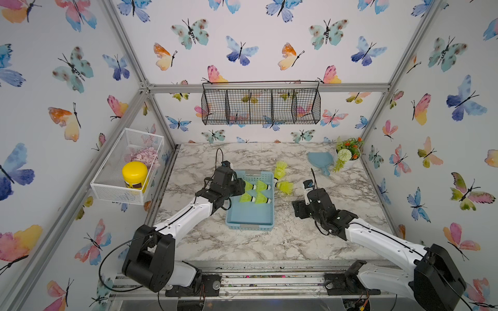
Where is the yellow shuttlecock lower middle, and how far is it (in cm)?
(260, 198), 95.8 cm
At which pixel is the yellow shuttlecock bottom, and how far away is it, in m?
(260, 186), 1.005 m
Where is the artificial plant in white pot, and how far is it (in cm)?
(348, 150), 98.9 cm
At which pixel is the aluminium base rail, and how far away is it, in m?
(287, 279), 0.768 m
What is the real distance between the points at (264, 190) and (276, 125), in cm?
40.4
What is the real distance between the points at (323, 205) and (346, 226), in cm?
9.2
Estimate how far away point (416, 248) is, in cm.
45.3
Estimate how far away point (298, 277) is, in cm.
77.8
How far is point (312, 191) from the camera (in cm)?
68.4
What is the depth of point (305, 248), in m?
0.85
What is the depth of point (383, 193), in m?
1.05
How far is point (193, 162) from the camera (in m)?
1.16
